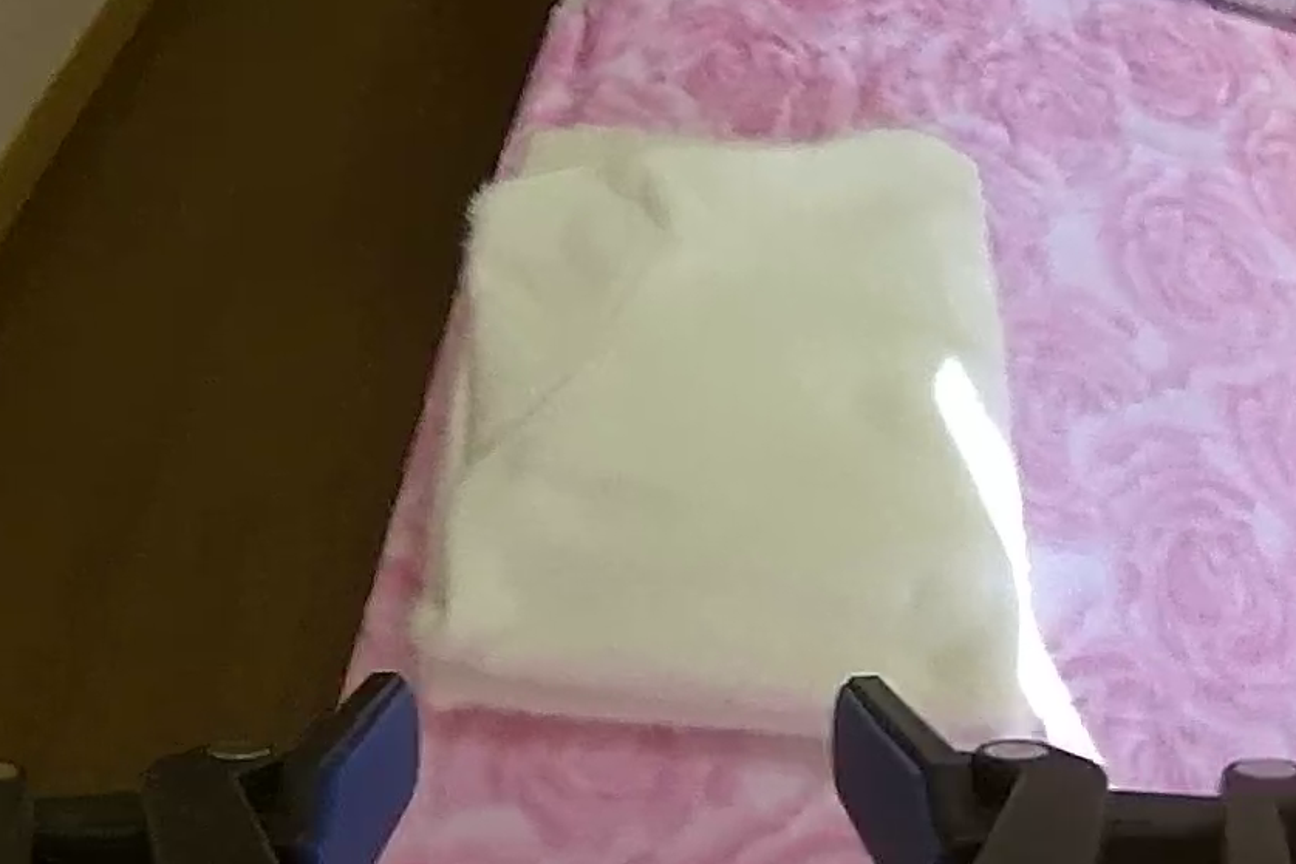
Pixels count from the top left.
is the white fleece garment at (729, 483) over 390 millimetres wide
no
